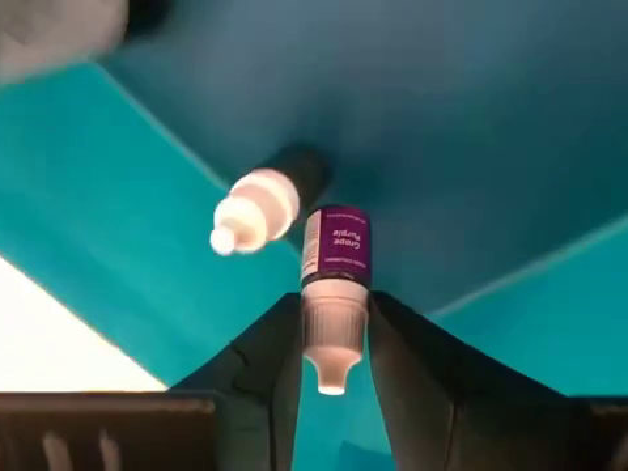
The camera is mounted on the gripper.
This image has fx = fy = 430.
real distance the cap located at <332, 314> to the surface at <83, 45> - 0.10 m
the purple-labelled bottle located at <335, 249> z-depth - 0.11 m
more distant: the surface at <424, 393> or the cap located at <332, 314> - the cap located at <332, 314>
the surface at <270, 339> z-depth - 0.08 m
line length the purple-labelled bottle located at <335, 249> to the surface at <529, 117> - 0.06 m
viewer distance to the surface at <397, 361> - 0.08 m
